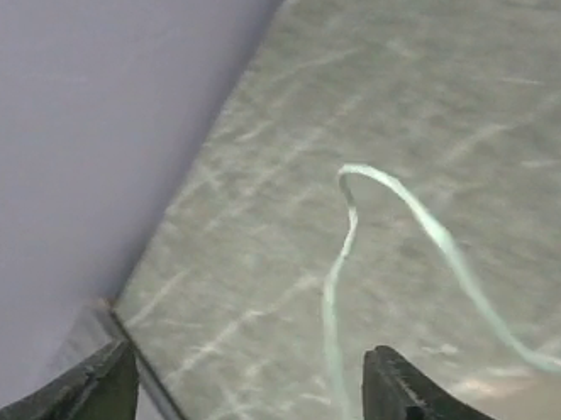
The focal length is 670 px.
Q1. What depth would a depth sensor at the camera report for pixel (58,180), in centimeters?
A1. 60.3 cm.

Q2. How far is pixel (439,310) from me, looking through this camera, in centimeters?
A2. 44.2 cm.

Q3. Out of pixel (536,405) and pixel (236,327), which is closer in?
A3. Pixel (536,405).

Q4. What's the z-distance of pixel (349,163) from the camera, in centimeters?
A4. 51.5 cm.

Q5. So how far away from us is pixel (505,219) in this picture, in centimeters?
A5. 42.5 cm.

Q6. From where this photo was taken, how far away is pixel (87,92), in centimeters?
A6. 57.5 cm.

